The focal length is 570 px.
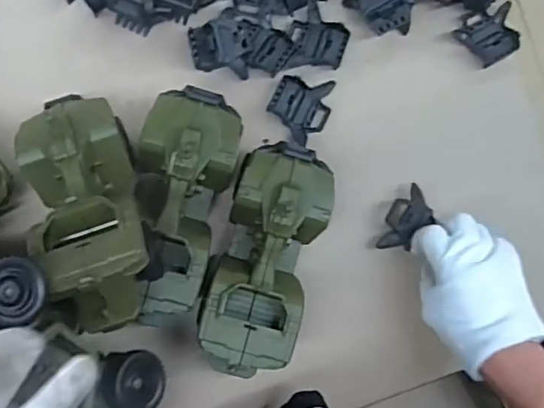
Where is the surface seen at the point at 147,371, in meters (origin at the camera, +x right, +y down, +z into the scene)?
(-0.089, 0.119, 0.407)

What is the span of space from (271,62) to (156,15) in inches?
4.38

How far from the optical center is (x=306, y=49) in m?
0.544

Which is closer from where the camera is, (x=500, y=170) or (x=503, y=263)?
(x=503, y=263)

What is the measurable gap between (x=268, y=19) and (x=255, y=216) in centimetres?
19.6

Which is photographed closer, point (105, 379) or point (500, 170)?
point (105, 379)

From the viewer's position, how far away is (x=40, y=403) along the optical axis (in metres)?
0.316

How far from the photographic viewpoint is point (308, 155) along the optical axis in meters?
0.484

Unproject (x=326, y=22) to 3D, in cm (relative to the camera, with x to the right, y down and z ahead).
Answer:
(5.2, -17.3, 55.1)

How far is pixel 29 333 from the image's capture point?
11.52 inches

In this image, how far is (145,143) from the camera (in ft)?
1.504

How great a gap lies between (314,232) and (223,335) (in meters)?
0.113

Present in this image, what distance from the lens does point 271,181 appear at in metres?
0.467

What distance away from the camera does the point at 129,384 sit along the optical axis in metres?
0.400

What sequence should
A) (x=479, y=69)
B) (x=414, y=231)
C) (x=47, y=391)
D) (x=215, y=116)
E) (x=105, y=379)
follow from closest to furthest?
(x=47, y=391), (x=105, y=379), (x=215, y=116), (x=414, y=231), (x=479, y=69)

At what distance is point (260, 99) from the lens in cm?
54.0

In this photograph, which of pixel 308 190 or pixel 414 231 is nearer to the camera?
pixel 308 190

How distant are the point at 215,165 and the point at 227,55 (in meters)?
0.118

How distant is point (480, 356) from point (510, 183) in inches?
8.63

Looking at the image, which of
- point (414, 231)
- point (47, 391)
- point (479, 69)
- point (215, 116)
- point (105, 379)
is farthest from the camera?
point (479, 69)

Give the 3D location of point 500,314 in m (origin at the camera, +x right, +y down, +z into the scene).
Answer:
(0.180, 0.088, 0.458)

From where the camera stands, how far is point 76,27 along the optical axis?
1.706ft

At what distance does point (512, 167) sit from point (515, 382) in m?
0.245
